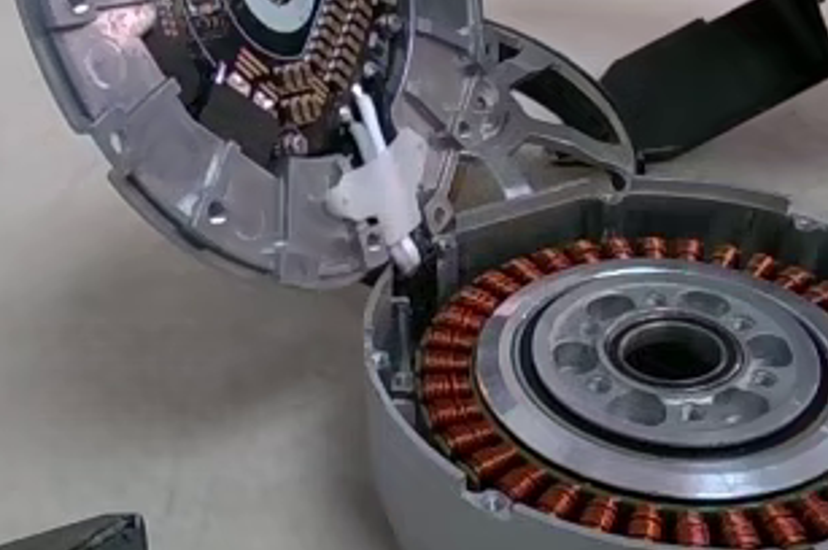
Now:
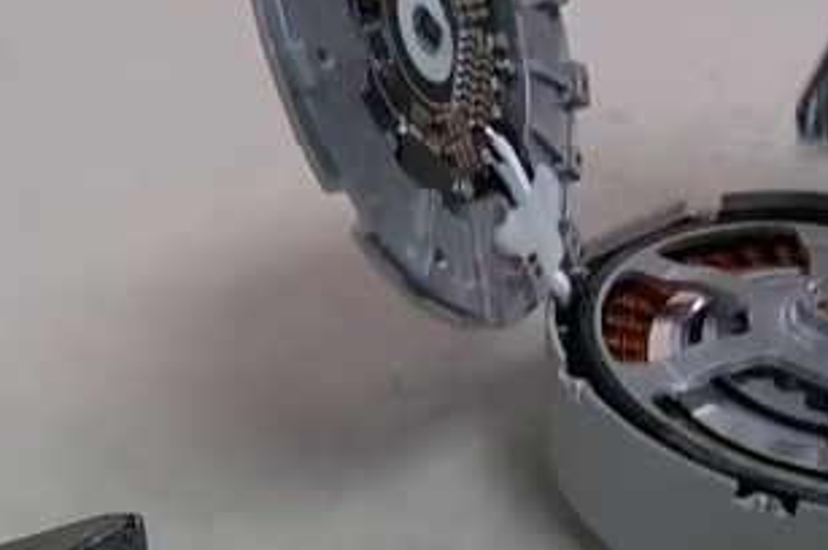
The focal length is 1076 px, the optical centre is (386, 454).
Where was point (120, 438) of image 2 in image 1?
out of view
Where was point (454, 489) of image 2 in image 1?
[291, 488]
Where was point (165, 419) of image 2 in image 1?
out of view
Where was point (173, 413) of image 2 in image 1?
out of view
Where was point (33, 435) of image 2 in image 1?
out of view
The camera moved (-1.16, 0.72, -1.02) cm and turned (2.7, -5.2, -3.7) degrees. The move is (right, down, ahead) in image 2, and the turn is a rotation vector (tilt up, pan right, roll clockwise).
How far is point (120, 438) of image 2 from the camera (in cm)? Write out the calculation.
In image 1: out of view, so can't triangulate
Estimated depth: about 19.5 cm
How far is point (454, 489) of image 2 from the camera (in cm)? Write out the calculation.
In image 1: (291, 488)
Lens distortion: small
Corrected for the turn = (291, 488) rotated by (-2.7, 5.2, 3.7) degrees = (385, 536)
Shift in x = 385 - 454 = -69 px
Pixels from centre = 385 - 386 = -1 px
Depth = (focal length * move right - pixels from centre * move ahead) / shift = (1076 * (-1.16) - (-1) * (-1.02)) / (-69) = (-1248.16 - 1.02) / (-69) = -1249.18 / (-69) = 18.1 cm
